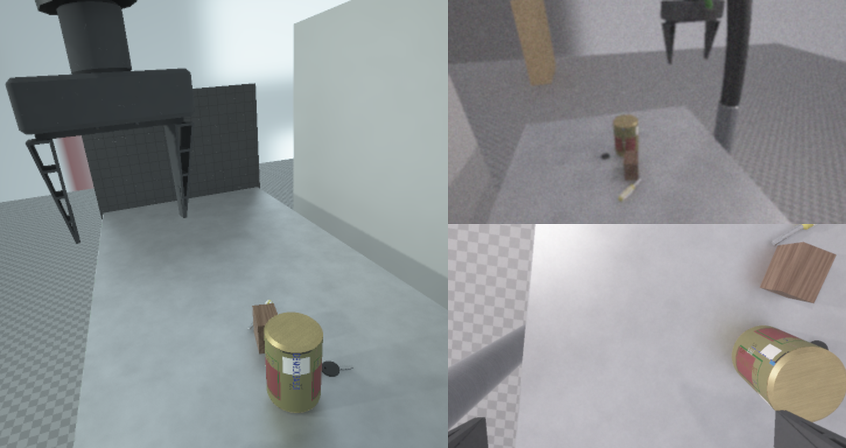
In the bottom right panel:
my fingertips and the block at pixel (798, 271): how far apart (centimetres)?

28.3

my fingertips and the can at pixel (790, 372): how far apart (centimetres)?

22.2

